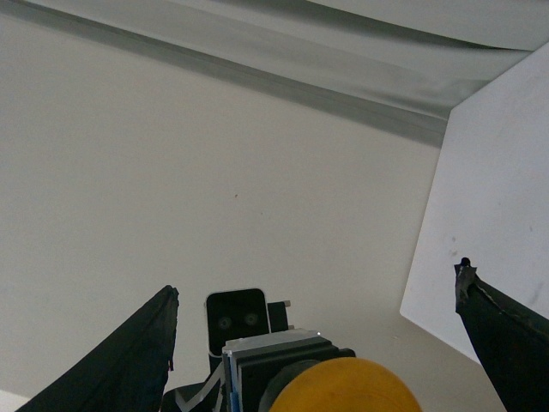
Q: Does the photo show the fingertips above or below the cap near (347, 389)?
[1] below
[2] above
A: [2] above
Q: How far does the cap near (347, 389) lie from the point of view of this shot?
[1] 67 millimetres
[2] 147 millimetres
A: [1] 67 millimetres
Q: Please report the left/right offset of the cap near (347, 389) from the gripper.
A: right 7 millimetres
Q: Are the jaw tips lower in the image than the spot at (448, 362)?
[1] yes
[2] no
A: [2] no
